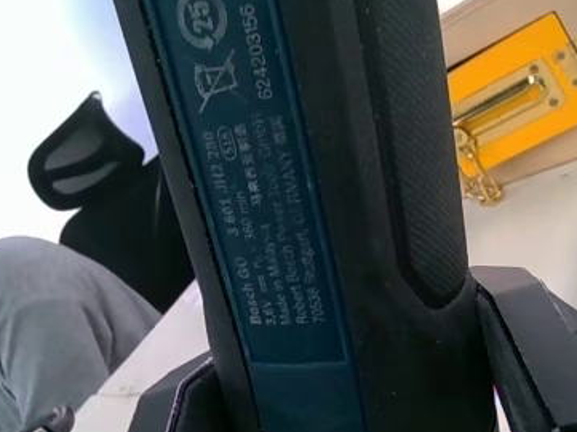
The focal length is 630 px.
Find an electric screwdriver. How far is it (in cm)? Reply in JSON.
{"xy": [285, 45], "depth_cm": 5.9}
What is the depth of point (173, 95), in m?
0.063
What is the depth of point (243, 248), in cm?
6.7
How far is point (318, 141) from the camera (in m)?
0.061
